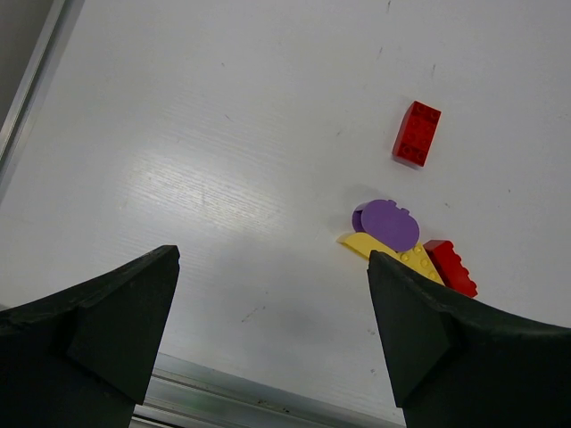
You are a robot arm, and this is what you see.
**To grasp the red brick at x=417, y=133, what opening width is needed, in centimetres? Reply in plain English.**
The breadth of the red brick at x=417, y=133 is about 3.6 cm.

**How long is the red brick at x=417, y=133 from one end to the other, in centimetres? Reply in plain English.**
End to end, the red brick at x=417, y=133 spans about 6.4 cm.

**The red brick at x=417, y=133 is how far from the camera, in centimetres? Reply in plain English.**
The range from the camera to the red brick at x=417, y=133 is 36.4 cm.

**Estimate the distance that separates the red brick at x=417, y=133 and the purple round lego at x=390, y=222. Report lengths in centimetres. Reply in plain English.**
From the red brick at x=417, y=133 to the purple round lego at x=390, y=222 it is 10.1 cm.

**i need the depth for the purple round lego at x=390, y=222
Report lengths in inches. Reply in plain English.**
The distance between the lens and the purple round lego at x=390, y=222 is 13.5 in.

